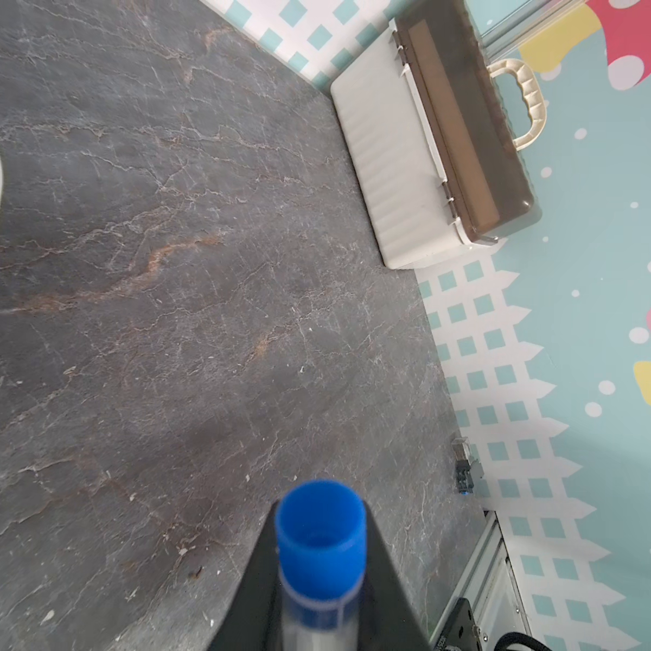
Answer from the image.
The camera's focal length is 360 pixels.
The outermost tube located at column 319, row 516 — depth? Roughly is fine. 7 cm.
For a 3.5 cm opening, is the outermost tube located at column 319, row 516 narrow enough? yes
